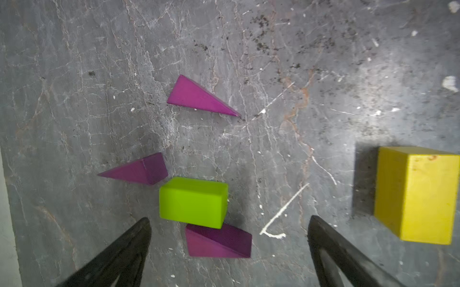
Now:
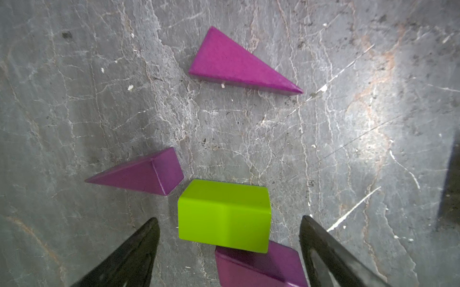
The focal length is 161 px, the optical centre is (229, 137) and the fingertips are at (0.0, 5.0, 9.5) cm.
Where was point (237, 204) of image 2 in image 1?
[199, 192]
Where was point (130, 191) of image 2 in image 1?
[129, 186]
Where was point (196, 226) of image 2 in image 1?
[171, 208]
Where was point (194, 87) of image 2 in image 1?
[176, 110]
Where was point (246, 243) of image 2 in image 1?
[206, 221]
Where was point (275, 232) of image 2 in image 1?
[235, 219]
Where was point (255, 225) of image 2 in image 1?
[211, 207]
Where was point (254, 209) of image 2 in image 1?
[210, 195]
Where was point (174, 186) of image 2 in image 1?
[159, 180]
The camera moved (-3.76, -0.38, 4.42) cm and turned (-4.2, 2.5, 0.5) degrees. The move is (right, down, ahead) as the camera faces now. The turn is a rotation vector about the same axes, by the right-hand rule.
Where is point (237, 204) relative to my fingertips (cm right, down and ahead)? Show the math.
Match in image 1: (199, 192)
Lens distortion: small
Without the rotation = (199, 192) rotated by (4.2, -2.5, -0.5) degrees = (193, 180)
Shift in x = 193 − 237 = -44 px
Pixels from centre = 193 − 229 = -36 px
Depth = (focal length × move right − pixels from centre × move ahead) / shift = (161 × (-3.76) − (-36) × 4.42) / (-44) = (-605.36 − (-159.12)) / (-44) = -446.24 / (-44) = 10.1 cm
Right of the camera ≈ 0.5 cm
Down from the camera ≈ 4.0 cm
From the fingertips = (right, down, depth) − fingertips = (0.5, 4.0, 10.1) − (0.0, 5.0, 9.5) = (0.5, -1.0, 0.6) cm
Would closing now pinch that exact spot? maybe
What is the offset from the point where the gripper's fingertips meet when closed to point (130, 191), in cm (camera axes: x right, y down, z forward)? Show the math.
Match in image 1: (129, 186)
Lens distortion: small
Without the rotation = (129, 186) rotated by (4.2, -2.5, -0.5) degrees = (122, 175)
Shift in y = 175 − 191 = -16 px
Pixels from centre = 175 − 137 = 38 px
Depth = (focal length × move down − pixels from centre × move ahead) / shift = (161 × (-0.38) − 38 × 4.42) / (-16) = (-61.18 − 167.96) / (-16) = -229.14 / (-16) = 14.3 cm
Right of the camera ≈ -8.8 cm
Down from the camera ≈ 4.6 cm
From the fingertips = (right, down, depth) − fingertips = (-8.8, 4.6, 14.3) − (0.0, 5.0, 9.5) = (-8.8, -0.4, 4.8) cm
Would closing now pinch that exact spot? no
